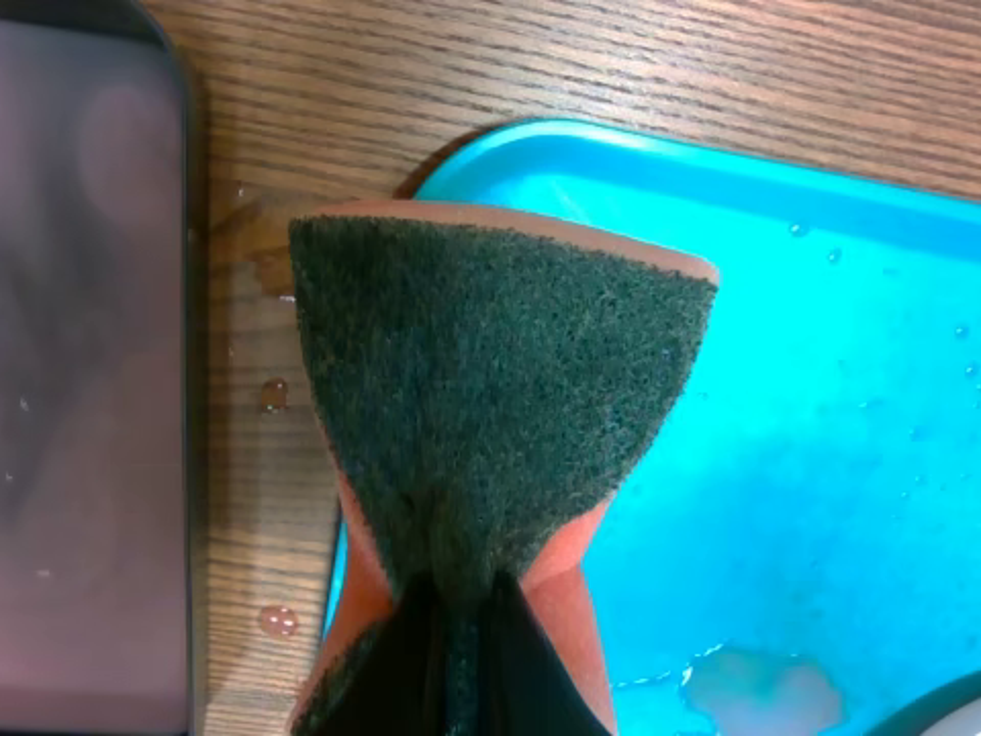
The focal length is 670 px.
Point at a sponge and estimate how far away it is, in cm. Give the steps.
Location: (501, 326)
Edge pixels: (309, 368), (639, 455)
Apparent span = √((639 − 309)² + (455 − 368)²) = 341 px
True span ≈ 4.7 cm
Depth = focal length × true span ÷ apparent span = 670 × 4.7 ÷ 341 = 9.2 cm
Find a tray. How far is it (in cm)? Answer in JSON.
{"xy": [822, 540], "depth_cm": 24.8}
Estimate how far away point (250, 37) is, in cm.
18.7
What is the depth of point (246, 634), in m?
0.253
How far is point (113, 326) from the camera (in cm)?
20.9
